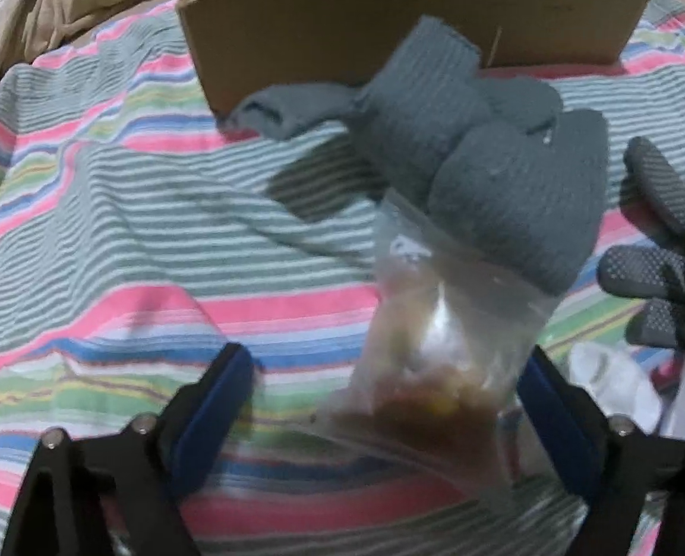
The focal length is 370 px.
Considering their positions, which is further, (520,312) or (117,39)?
(117,39)

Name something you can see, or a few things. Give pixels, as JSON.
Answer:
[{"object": "clear zip bag", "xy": [442, 344]}]

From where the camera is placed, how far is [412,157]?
0.099 meters

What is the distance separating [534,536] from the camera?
3.85 inches

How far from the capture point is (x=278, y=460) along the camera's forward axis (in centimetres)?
10.5

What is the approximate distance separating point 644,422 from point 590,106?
15.8cm

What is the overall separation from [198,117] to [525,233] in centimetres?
15.8

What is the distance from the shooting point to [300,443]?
0.112 metres

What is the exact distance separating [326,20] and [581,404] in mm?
157

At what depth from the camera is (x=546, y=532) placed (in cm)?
9.9

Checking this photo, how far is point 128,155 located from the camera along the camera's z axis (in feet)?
0.413

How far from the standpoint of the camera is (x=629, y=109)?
0.144 m

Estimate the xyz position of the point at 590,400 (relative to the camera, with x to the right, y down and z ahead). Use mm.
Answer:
(62, 33, 74)

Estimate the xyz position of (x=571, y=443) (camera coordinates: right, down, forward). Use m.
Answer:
(0.054, 0.041, 0.069)

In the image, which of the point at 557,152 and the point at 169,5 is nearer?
the point at 557,152

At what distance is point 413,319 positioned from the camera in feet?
0.320

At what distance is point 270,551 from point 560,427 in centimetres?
8.3

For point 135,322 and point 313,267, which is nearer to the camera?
point 135,322
